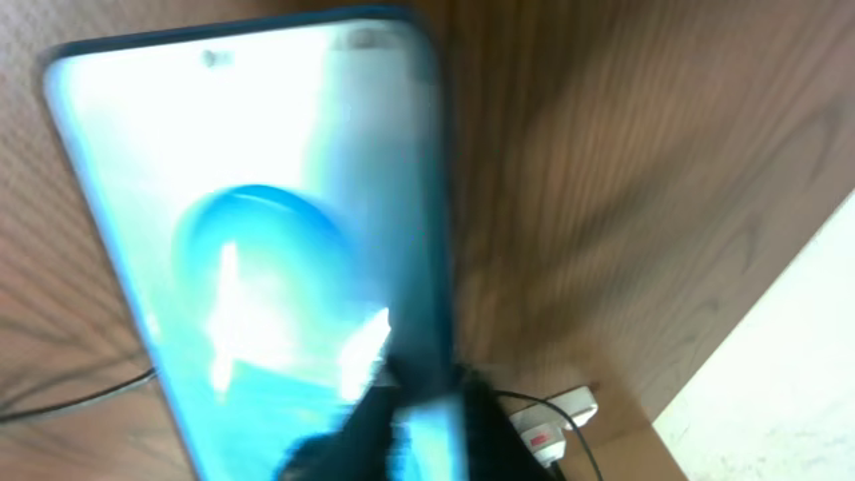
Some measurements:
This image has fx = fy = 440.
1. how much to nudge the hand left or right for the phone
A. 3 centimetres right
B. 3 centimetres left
B
